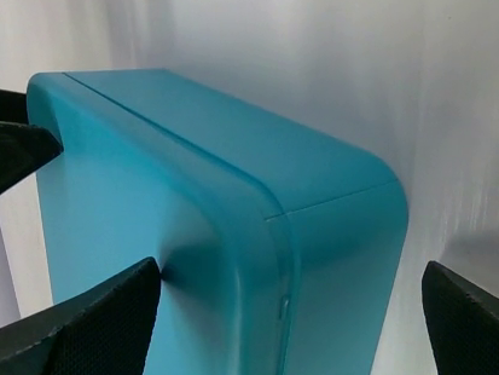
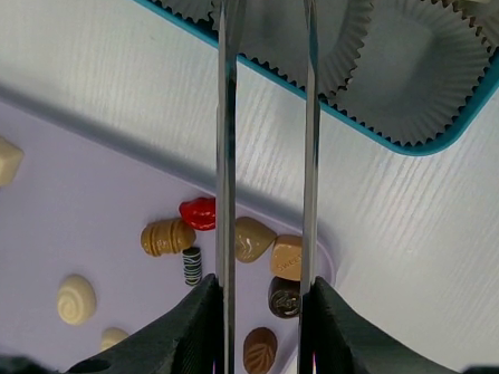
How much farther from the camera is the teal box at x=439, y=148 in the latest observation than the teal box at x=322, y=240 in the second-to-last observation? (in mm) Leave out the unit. 54
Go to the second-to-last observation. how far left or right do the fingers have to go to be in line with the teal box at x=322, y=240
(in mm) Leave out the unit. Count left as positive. -9
